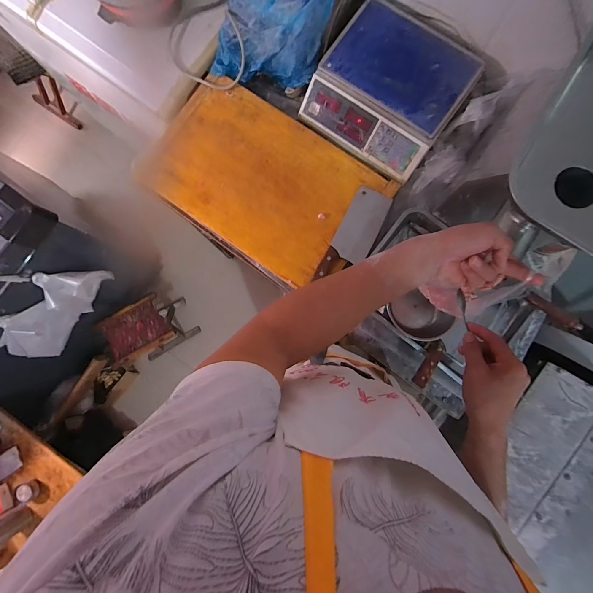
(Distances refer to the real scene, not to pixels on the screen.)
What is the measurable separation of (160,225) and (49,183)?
2.123 ft

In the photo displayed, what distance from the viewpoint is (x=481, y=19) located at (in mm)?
702

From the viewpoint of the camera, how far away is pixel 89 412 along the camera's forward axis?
1516 millimetres

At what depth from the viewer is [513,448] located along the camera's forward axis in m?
0.728

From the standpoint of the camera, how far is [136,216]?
1.543m

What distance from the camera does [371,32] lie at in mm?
744

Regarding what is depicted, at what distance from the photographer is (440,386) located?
76.0cm

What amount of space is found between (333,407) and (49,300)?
110.9cm

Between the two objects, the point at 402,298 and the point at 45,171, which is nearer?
the point at 402,298

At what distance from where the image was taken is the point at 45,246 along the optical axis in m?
1.321

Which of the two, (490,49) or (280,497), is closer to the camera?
(280,497)

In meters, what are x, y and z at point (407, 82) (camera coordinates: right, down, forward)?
(0.267, -0.516, 0.744)

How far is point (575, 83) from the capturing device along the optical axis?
43.0cm

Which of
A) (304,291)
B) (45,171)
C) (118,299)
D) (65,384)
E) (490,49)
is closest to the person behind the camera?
(304,291)

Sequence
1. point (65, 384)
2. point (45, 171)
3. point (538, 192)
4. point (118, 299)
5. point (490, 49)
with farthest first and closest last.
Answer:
point (45, 171), point (118, 299), point (65, 384), point (490, 49), point (538, 192)

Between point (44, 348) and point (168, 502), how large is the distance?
1300 mm

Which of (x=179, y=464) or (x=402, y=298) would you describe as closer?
(x=179, y=464)

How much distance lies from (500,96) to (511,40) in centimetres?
15.4

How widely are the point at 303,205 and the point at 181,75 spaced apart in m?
0.502

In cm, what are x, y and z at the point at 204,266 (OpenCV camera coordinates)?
(-50.0, -16.4, 167.6)

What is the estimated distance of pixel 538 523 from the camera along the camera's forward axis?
2.191 feet

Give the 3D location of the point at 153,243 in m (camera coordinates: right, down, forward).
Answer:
(-0.748, -0.276, 1.614)

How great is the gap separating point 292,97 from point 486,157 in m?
0.533
